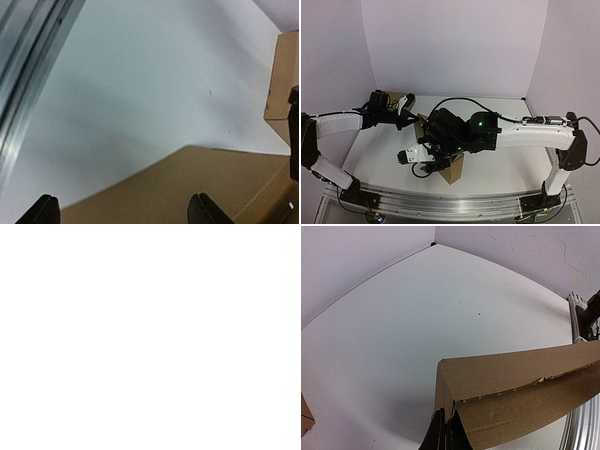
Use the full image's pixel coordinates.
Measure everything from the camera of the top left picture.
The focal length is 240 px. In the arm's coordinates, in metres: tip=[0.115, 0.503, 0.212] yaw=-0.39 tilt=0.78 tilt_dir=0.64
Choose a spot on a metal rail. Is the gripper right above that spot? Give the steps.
Metal rail: pixel (11, 77)
Spot straight below the gripper: (47, 156)
Error right in the image ~ -0.047 m
Error up in the image ~ 0.092 m
Image right, in the arm's axes = (cos(yaw), sin(yaw)) = (cos(-0.39), sin(-0.39)) = (0.925, -0.380)
Image up, in the arm's axes = (-sin(yaw), cos(yaw)) = (0.380, 0.925)
Move = error right * image right + error up * image up = -0.047 * (0.925, -0.380) + 0.092 * (0.380, 0.925) = (-0.009, 0.103) m
Goal = tip + move = (0.115, 0.503) + (-0.009, 0.103) = (0.106, 0.606) m
Distance to move = sqrt((-0.009)**2 + 0.103**2) = 0.103 m
Lined up (within 0.02 m)? 0.103 >= 0.02, so no
